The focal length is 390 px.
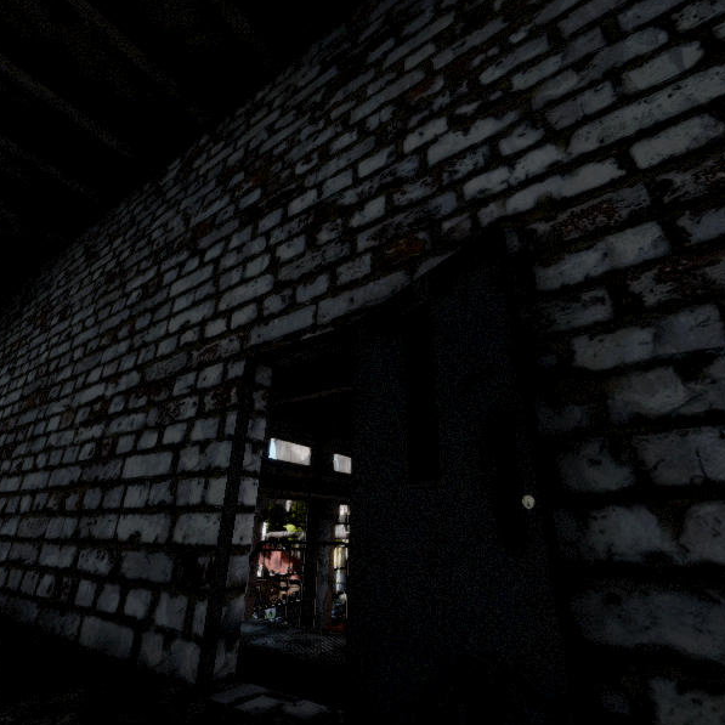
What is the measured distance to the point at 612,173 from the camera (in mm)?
1968

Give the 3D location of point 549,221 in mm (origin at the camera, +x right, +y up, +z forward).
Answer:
(1024, 774, 2085)

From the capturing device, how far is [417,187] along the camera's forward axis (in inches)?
109

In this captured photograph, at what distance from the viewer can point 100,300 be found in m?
5.89

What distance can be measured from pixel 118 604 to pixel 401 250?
347 cm

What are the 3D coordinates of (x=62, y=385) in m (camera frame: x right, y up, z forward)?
(-4.19, -0.31, 5.54)

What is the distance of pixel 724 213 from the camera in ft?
5.33

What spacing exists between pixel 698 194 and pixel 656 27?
47.2 inches

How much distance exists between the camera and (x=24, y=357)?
23.5ft

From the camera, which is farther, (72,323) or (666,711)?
(72,323)

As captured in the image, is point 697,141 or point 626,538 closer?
point 626,538

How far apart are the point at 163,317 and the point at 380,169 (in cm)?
295

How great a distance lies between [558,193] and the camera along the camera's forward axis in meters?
2.11

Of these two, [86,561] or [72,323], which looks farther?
[72,323]

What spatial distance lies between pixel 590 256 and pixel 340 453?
20530 millimetres

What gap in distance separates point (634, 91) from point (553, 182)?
0.62m

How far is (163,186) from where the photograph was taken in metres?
6.07

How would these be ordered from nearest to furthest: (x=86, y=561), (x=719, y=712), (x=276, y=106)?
(x=719, y=712), (x=86, y=561), (x=276, y=106)

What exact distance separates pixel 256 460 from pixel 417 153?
2.69 meters

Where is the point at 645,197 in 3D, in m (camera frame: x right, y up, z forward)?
(1.37, 0.80, 1.83)

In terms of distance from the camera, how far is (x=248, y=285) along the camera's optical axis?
363 centimetres

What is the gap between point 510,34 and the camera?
2.75m

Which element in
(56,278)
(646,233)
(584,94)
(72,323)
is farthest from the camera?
(56,278)
